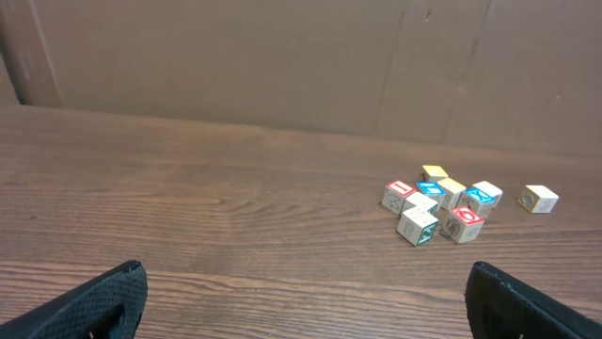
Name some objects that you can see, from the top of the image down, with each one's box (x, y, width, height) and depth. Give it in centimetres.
1. white alphabet block: [422, 165, 26, 17], 45.1 cm
2. white alphabet block: [437, 178, 29, 32], 41.9 cm
3. white alphabet block: [382, 181, 34, 34], 40.1 cm
4. white alphabet block: [473, 181, 30, 27], 42.4 cm
5. white alphabet block: [518, 186, 41, 28], 43.2 cm
6. white alphabet block: [458, 187, 37, 31], 40.0 cm
7. white alphabet block: [402, 192, 35, 23], 38.8 cm
8. white alphabet block: [441, 206, 43, 38], 36.1 cm
9. white alphabet block: [397, 207, 41, 39], 34.8 cm

